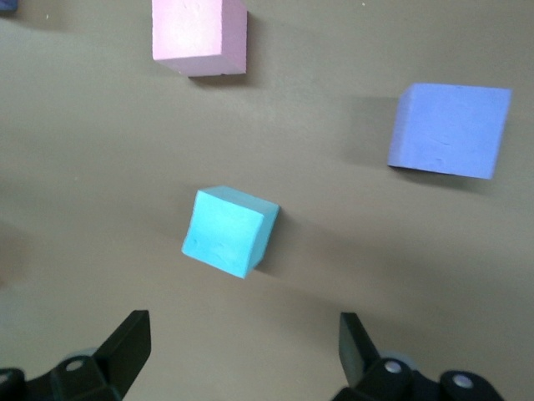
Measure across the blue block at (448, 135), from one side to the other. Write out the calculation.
True size: about 6.0 cm
Opposite edges: (443, 172), (455, 85)
Size in pixels = sqrt((455 - 443)^2 + (172 - 85)^2) = 88 px
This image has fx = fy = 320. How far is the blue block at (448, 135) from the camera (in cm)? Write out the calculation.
Distance = focal length * true size / size in pixels = 320 * 6.0 / 88 = 21.8 cm
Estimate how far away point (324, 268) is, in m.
0.318
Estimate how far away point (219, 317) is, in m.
0.355
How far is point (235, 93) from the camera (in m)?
0.325
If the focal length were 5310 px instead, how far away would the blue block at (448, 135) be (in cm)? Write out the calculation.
Distance = focal length * true size / size in pixels = 5310 * 6.0 / 88 = 362.0 cm
